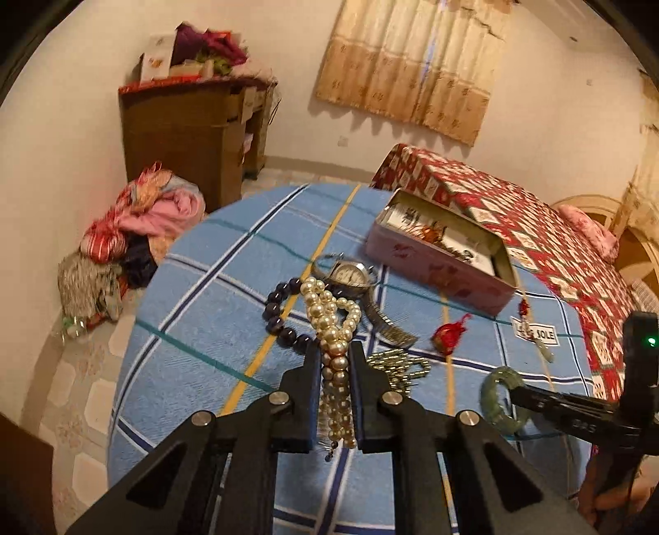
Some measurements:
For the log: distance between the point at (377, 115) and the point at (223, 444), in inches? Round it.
About 92 in.
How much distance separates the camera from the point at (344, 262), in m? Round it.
0.26 m from the camera.
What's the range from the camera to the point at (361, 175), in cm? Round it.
Roughly 219 cm.
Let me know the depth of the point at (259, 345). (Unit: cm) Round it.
Looks like 18 cm.
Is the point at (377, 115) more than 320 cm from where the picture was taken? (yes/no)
No.
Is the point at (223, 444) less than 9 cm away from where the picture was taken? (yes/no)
Yes.
